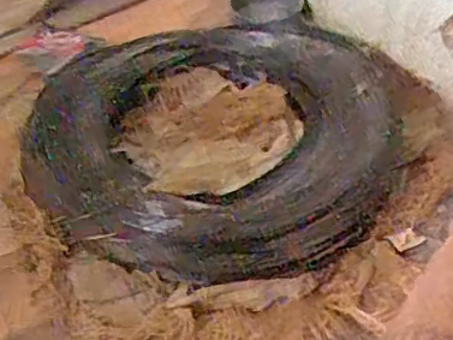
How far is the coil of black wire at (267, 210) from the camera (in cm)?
66.0
